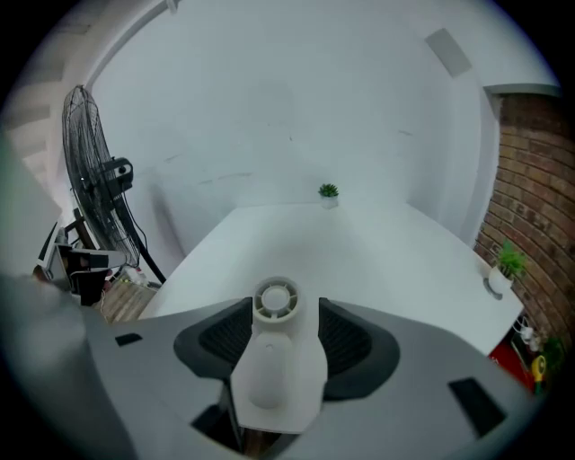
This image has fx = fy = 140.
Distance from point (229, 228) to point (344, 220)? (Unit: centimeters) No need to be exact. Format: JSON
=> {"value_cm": 36}
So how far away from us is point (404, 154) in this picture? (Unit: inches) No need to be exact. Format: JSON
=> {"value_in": 16}
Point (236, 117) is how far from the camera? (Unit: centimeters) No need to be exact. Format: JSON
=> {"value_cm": 40}
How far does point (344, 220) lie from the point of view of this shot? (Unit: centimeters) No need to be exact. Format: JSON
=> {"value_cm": 40}
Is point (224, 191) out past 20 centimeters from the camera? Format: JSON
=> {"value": true}
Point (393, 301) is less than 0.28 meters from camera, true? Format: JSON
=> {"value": true}
